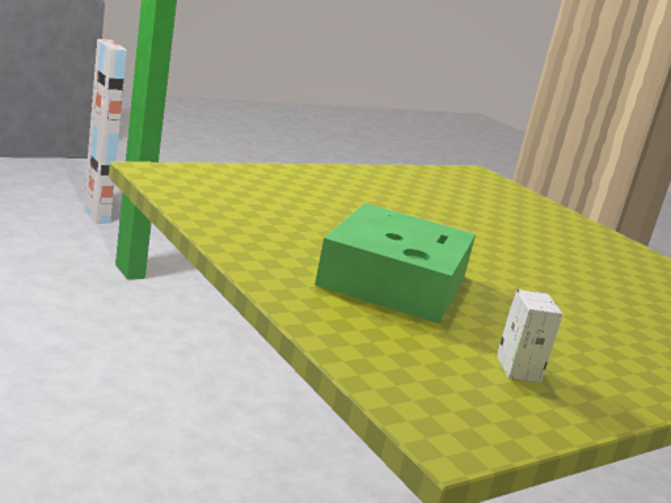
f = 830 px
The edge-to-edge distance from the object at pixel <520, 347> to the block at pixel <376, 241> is 3.3 inches.
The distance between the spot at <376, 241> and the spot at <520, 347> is 9.3 inches.
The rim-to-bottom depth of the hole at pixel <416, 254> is 0.3 inches.
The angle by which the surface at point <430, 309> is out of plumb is 0°.
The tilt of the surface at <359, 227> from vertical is 90°.
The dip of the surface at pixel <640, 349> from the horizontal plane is 0°.
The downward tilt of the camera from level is 21°.
